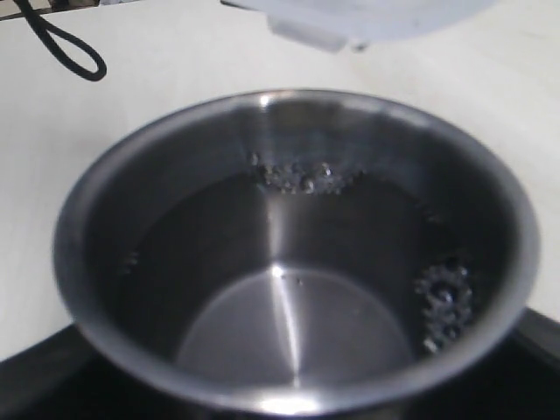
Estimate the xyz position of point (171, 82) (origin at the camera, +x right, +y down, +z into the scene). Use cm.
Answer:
(-7.4, -7.6, 29.8)

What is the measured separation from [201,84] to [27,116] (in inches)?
4.27

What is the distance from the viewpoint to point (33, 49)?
35.6 cm

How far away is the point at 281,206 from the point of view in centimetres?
12.4

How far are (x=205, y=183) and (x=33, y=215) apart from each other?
0.398 ft

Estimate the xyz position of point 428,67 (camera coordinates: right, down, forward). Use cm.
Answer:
(10.2, -8.6, 29.8)

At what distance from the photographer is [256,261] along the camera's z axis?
130 millimetres

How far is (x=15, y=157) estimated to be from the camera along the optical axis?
0.762ft

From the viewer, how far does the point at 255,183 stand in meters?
0.120

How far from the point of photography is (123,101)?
0.279 metres

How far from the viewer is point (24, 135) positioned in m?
0.251

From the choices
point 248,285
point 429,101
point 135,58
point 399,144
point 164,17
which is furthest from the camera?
point 164,17

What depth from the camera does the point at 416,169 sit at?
0.102 meters

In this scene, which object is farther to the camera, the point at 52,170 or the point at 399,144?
the point at 52,170

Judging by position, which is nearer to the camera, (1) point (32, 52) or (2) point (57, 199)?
(2) point (57, 199)

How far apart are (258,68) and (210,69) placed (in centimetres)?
3.5

